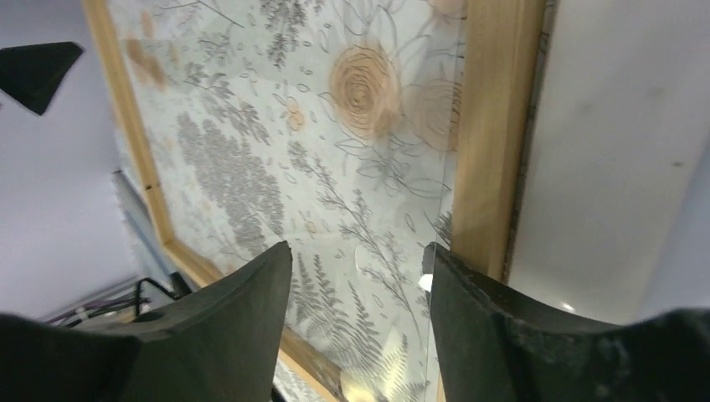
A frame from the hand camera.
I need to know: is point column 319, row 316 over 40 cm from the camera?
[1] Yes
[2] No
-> 2
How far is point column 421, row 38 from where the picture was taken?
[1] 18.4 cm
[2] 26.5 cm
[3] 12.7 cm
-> 3
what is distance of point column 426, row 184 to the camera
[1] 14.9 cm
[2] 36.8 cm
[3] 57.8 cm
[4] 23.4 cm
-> 1
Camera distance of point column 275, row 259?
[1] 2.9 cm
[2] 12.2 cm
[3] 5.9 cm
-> 2
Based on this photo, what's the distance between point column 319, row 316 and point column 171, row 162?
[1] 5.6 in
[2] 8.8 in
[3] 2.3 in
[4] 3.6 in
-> 2
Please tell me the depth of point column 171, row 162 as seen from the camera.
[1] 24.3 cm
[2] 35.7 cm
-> 2
